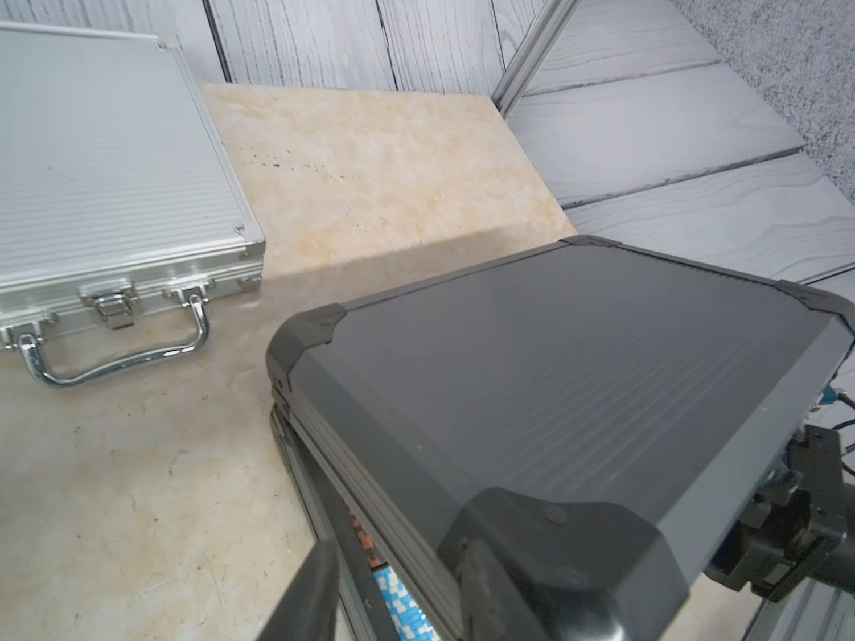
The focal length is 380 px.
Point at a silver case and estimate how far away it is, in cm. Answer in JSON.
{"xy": [24, 168], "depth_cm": 23.0}
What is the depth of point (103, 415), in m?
0.244
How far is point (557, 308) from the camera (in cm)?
21.2
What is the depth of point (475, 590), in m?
0.075
